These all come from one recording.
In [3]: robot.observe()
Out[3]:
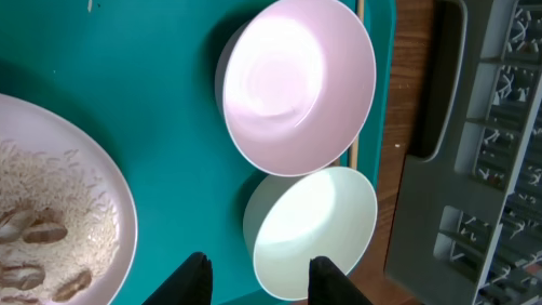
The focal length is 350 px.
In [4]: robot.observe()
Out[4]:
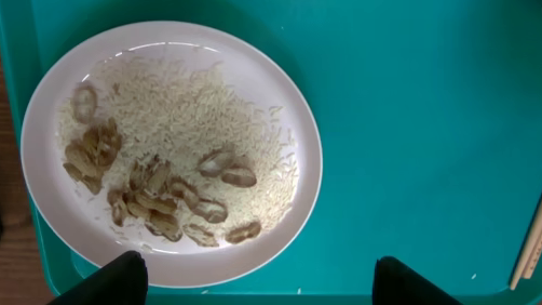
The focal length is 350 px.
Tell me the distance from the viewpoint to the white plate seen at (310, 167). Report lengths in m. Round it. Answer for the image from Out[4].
The distance from the camera to the white plate seen at (310, 167) is 0.23 m.

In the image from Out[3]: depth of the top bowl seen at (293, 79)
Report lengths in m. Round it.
The distance from the camera to the top bowl seen at (293, 79) comes out to 0.27 m.

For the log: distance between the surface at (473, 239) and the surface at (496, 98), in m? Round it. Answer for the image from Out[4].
Measured point to point, the surface at (473, 239) and the surface at (496, 98) are 0.12 m apart.

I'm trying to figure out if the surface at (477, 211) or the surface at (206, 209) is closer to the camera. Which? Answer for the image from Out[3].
Between the surface at (477, 211) and the surface at (206, 209), the one that comes first in depth is the surface at (206, 209).

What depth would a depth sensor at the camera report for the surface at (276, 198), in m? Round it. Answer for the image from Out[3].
The depth of the surface at (276, 198) is 0.25 m.

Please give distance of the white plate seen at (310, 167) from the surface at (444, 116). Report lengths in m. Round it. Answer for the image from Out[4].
Straight-line distance, the white plate seen at (310, 167) to the surface at (444, 116): 0.10 m.

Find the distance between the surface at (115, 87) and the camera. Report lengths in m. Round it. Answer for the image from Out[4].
The camera is separated from the surface at (115, 87) by 0.21 m.

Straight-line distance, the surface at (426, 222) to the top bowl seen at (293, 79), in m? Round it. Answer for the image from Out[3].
Measured point to point, the surface at (426, 222) and the top bowl seen at (293, 79) are 0.22 m apart.

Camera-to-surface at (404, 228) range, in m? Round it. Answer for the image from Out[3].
The surface at (404, 228) appears at a camera distance of 0.40 m.

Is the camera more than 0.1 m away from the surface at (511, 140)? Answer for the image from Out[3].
yes

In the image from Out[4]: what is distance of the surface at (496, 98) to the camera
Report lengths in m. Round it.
The distance from the camera to the surface at (496, 98) is 0.25 m.

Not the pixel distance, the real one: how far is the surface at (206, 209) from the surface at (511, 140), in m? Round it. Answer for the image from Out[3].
A straight line from the surface at (206, 209) to the surface at (511, 140) would be 0.27 m long.

